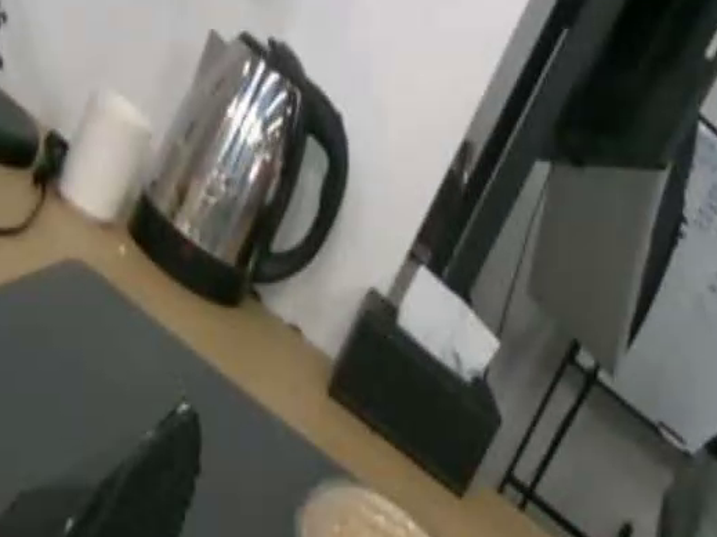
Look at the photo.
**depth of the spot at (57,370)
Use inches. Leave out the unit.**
19.8

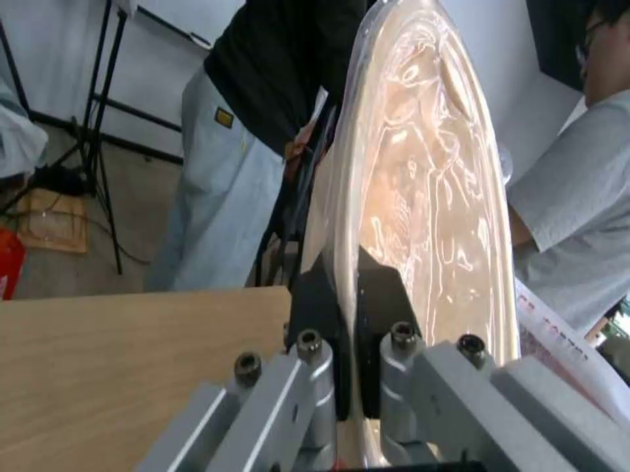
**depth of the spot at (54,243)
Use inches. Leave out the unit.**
57.8

